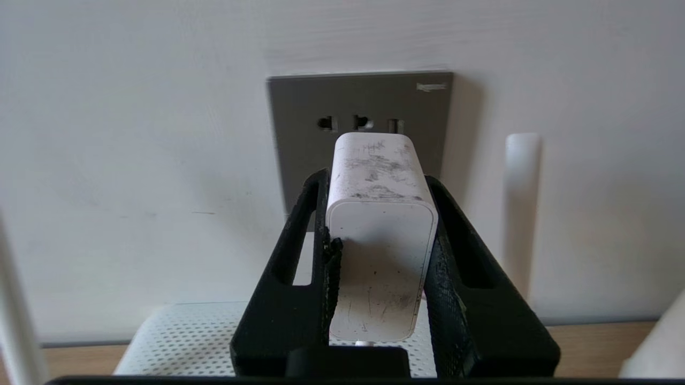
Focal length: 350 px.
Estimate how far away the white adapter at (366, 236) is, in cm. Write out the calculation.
Physical span: about 2.8 cm
Opposite edges: (331, 235), (433, 240)
Span in the image = sqrt((433 - 331)^2 + (240 - 235)^2) = 102 px
Depth = focal length * physical span / span in the image = 350 * 2.8 / 102 = 9.6 cm
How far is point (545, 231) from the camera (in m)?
0.223
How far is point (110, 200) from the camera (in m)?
0.196
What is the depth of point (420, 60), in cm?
16.4
